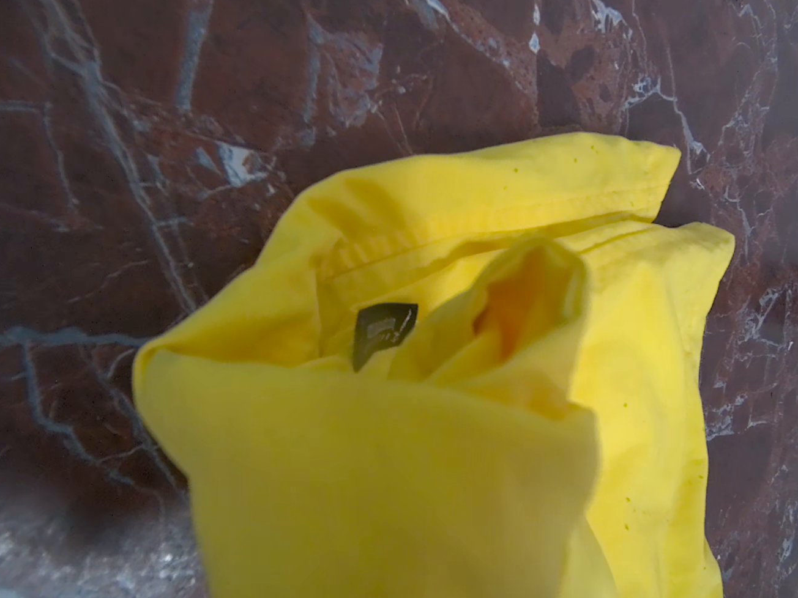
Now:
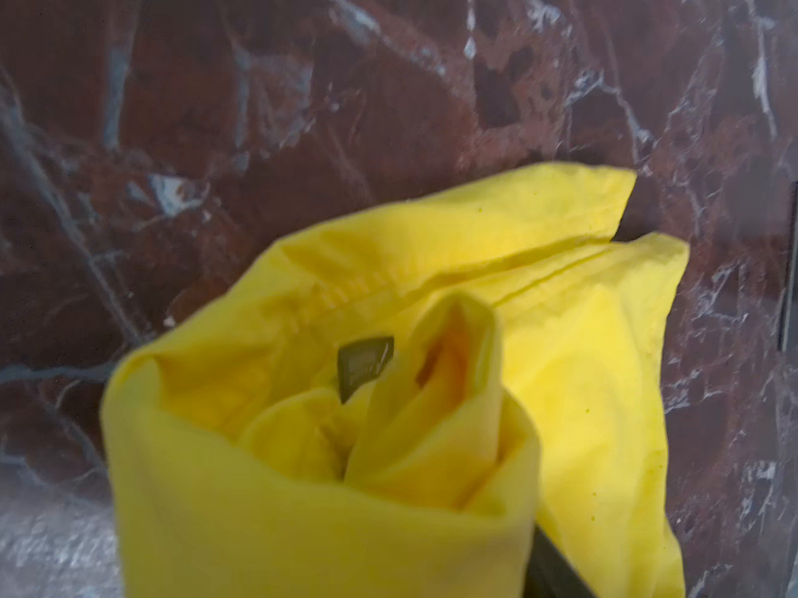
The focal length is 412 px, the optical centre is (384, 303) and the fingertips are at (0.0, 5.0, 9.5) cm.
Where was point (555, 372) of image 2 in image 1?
[593, 358]
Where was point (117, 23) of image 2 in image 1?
out of view
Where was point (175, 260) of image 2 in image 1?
[237, 232]
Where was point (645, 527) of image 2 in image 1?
[684, 544]
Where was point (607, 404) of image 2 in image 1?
[646, 400]
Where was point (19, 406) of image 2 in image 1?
[71, 372]
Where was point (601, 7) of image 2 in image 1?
[662, 14]
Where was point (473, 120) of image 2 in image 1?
[534, 115]
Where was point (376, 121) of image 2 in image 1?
[439, 108]
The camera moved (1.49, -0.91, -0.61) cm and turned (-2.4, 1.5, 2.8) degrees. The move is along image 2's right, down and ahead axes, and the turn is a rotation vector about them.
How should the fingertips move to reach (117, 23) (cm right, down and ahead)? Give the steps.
Match in image 1: out of view, so can't triangulate
Depth by eye ~ 10.2 cm
Right of the camera ~ -6.6 cm
Down from the camera ~ -6.5 cm
Offset = (right, down, depth) - fingertips = (-6.6, -6.5, 10.2) - (0.0, 5.0, 9.5) = (-6.6, -11.5, 0.7) cm
If I closed now, would that point be between the fingertips? no
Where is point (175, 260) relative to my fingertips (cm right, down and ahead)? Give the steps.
Match in image 1: (237, 232)
Lens distortion: small
Corrected for the turn = (237, 232) rotated by (2.4, -1.5, -2.8) degrees = (220, 221)
Shift in x = 220 - 175 = 45 px
Pixels from centre = 220 - 384 = -164 px
Depth = (focal length * move right - pixels from centre * move ahead) / shift = (412 * 1.49 - (-164) * (-0.61)) / 45 = (613.88 - 100.04) / 45 = 513.84 / 45 = 11.4 cm
Right of the camera = (x - centre x) * depth / focal length = (175 - 384) * 11.4 / 412 = -5.8 cm
Down from the camera = (y - centre y) * depth / focal length = (260 - 303) * 11.4 / 412 = -1.2 cm
Offset = (right, down, depth) - fingertips = (-5.8, -1.2, 11.4) - (0.0, 5.0, 9.5) = (-5.8, -6.2, 1.9) cm
If I closed now, would that point be between the fingertips? no
